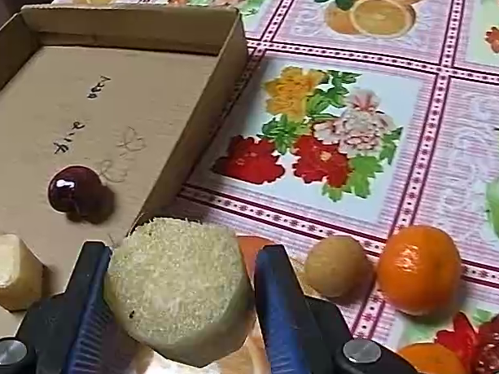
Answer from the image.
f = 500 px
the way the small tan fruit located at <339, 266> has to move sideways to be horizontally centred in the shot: left.
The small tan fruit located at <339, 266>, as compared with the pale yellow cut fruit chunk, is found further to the right in the image.
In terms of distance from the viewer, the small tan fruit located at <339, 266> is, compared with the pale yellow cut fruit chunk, farther.
